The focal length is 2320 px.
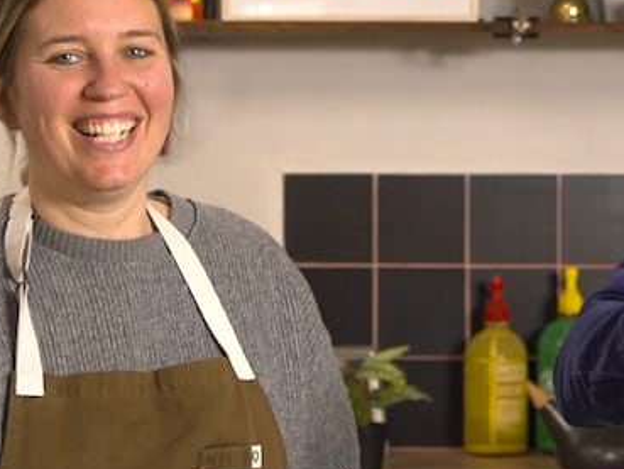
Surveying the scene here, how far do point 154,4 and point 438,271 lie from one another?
7.18 ft

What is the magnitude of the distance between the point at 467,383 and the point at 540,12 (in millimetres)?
727

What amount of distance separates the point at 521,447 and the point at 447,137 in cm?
62

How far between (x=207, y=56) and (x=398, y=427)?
0.81 m

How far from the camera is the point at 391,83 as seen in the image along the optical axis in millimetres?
4505

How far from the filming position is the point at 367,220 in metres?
4.54

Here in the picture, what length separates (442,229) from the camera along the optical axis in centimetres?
454

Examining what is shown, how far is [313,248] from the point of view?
4.56 metres

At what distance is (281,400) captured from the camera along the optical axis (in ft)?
7.88

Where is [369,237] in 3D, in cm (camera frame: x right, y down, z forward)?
(11, 1, 455)

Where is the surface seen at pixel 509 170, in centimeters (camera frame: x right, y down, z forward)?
(38, -13, 452)

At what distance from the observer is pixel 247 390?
2372 millimetres

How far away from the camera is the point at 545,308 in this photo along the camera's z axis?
4549mm

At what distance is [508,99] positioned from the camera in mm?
4494

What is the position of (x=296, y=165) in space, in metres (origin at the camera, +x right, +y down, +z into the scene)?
(-0.03, -0.13, 4.53)

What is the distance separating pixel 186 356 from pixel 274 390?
102 mm

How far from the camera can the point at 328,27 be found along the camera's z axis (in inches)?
170
